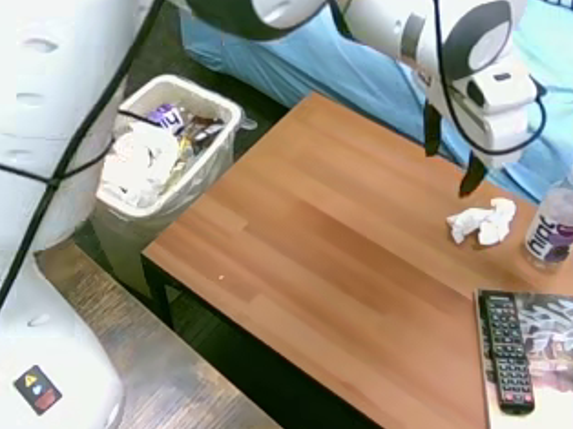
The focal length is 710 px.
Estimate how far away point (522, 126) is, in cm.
79.7
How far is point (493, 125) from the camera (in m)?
0.788
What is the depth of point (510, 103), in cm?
77.8
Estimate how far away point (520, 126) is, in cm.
79.7
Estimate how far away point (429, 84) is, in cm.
92.2
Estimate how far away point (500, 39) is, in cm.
72.8
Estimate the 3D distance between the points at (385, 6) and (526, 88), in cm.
19.3
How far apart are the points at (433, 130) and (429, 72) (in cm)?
24.7
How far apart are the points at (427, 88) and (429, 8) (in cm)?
24.2
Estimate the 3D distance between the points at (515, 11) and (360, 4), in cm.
16.8
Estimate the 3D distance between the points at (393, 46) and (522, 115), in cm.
18.1
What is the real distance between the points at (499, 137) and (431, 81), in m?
0.148
